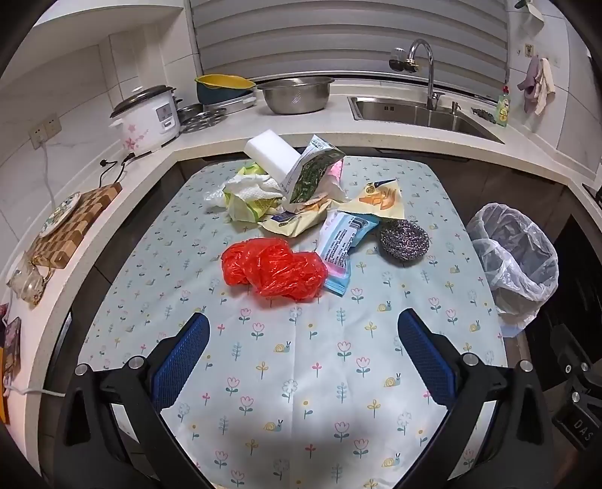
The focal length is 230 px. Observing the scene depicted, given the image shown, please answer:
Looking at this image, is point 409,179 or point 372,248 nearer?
point 372,248

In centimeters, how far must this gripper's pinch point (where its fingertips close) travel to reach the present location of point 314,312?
16.5

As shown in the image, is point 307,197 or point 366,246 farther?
point 307,197

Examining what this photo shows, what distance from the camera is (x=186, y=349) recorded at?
0.273ft

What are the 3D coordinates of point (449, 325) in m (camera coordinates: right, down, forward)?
(0.191, 0.105, 0.243)

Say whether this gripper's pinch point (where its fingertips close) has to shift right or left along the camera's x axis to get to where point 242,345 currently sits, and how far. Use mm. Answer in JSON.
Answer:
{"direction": "left", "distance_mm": 73}

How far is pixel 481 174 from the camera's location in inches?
21.60

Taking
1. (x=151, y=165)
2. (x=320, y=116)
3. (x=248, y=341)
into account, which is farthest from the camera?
(x=320, y=116)

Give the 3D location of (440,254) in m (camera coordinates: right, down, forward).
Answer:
(0.221, 0.016, 0.324)

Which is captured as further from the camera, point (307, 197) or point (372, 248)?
point (307, 197)

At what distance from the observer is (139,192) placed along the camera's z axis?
1.608 ft

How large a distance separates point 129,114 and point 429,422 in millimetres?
1006

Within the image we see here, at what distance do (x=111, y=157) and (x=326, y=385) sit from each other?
1.25m

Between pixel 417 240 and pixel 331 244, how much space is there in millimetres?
129

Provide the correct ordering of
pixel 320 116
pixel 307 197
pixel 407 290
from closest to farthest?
pixel 407 290
pixel 307 197
pixel 320 116

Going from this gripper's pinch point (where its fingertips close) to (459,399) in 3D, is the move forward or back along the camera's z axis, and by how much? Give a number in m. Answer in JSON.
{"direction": "back", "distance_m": 0.084}

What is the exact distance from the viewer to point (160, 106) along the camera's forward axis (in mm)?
572

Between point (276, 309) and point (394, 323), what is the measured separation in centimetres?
15.3

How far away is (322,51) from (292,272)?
3.557 feet

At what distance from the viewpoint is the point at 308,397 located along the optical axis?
212 millimetres

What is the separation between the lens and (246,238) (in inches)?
15.61

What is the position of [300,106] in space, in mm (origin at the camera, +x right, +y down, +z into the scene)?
(-4, -456, 671)

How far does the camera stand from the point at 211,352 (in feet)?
0.85

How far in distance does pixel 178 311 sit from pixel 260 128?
1.820ft

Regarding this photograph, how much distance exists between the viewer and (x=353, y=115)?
650mm

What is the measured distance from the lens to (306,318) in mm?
282

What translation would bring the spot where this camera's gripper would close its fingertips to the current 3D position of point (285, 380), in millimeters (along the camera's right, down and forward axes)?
(-18, 118, 97)
